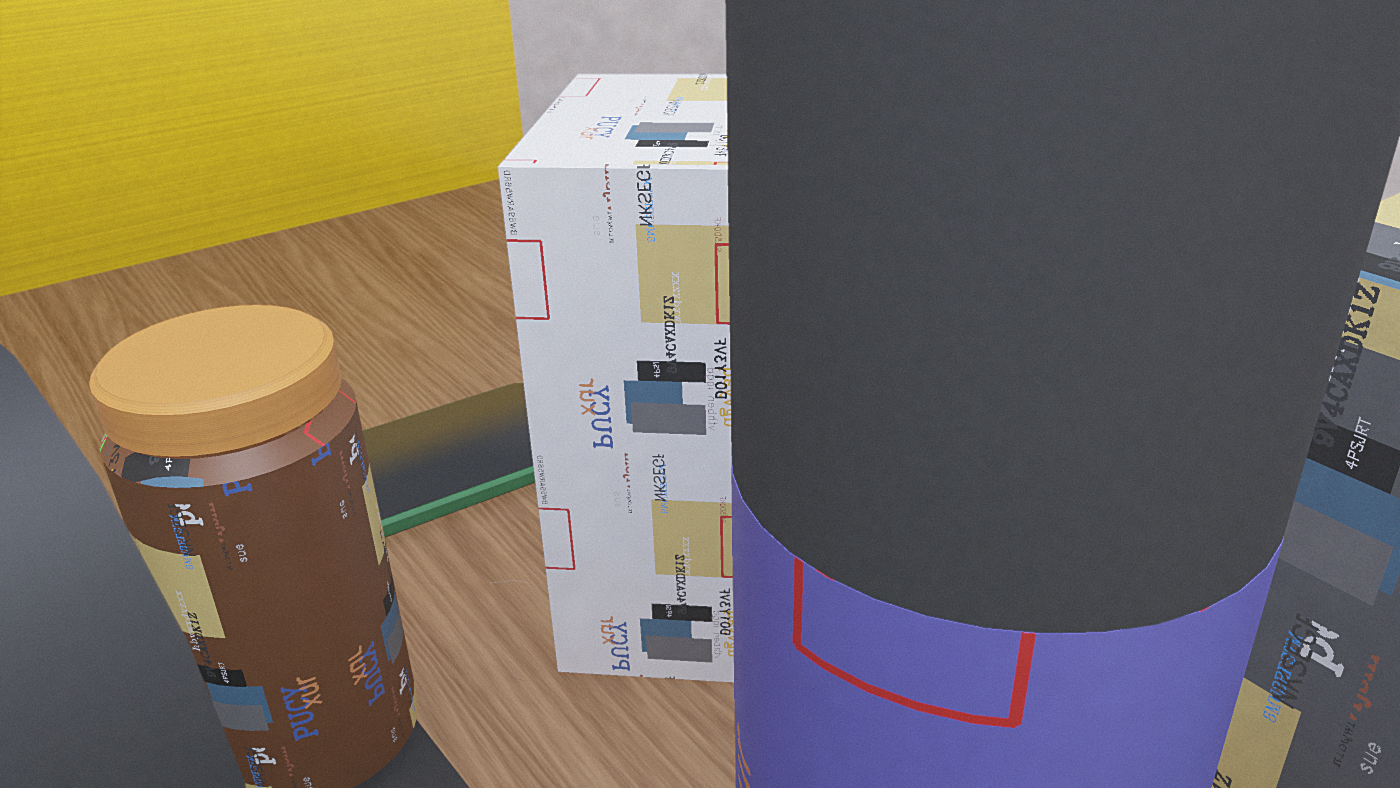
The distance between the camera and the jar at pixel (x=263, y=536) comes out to 10.4 in.
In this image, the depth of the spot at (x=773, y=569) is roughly 6.6 in.
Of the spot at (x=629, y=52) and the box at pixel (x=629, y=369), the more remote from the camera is the spot at (x=629, y=52).
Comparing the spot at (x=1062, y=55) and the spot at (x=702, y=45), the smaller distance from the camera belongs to the spot at (x=1062, y=55).
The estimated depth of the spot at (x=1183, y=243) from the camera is 4.7 in.
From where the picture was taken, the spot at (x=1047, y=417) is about 5.1 in away.
